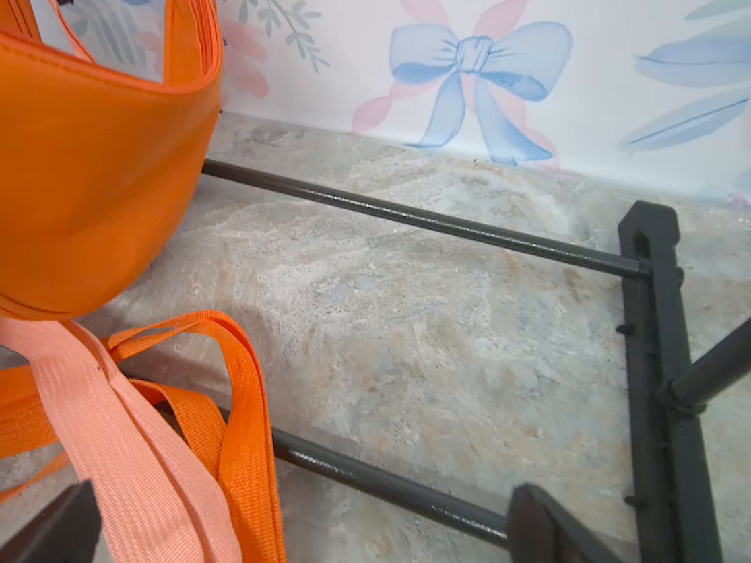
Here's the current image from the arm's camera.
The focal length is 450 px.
- quick check: the bag near column 188, row 506 left or right of the tool tip
Return JSON.
- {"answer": "left"}
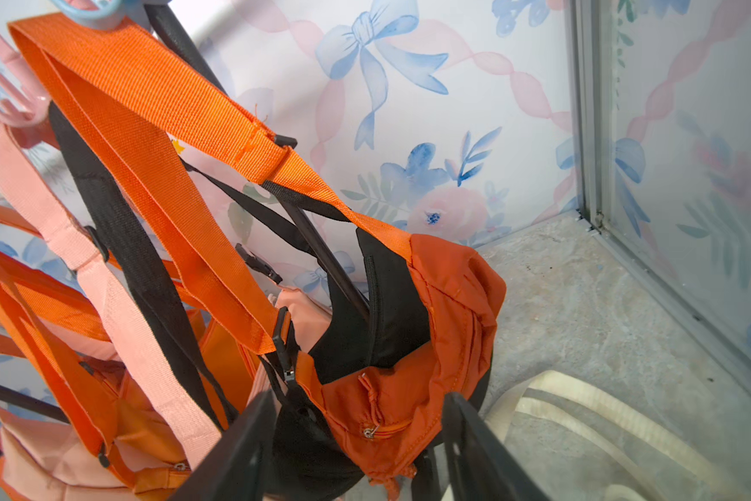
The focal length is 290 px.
- quick check: the light-blue plastic hook near column 97, row 17 left or right of the tool tip
Return JSON.
- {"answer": "left"}
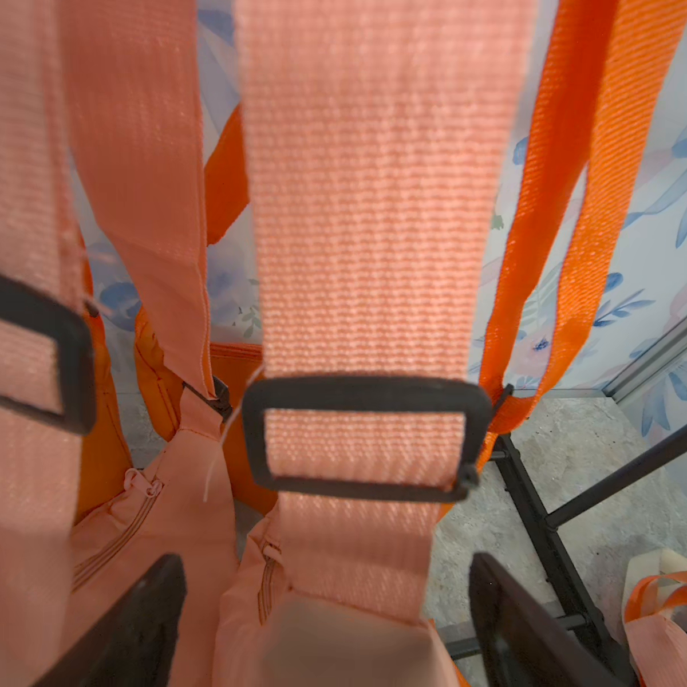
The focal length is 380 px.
- quick check: the orange strap near column 647, row 24 left or right of the tool tip
Return JSON.
- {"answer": "right"}
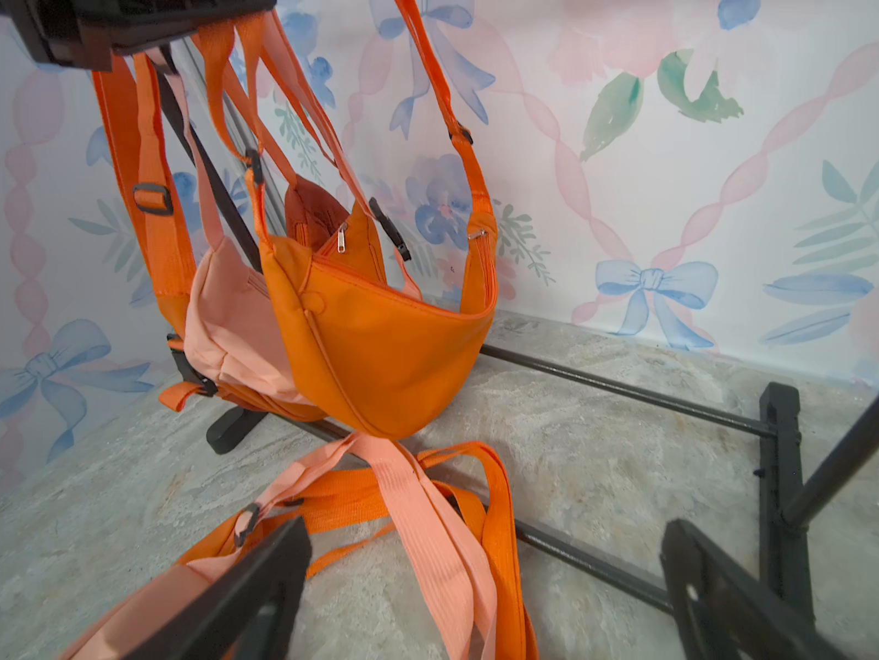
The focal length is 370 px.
- quick check: the bag near column 381, row 353 left or right of the tool tip
Return JSON.
- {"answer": "left"}
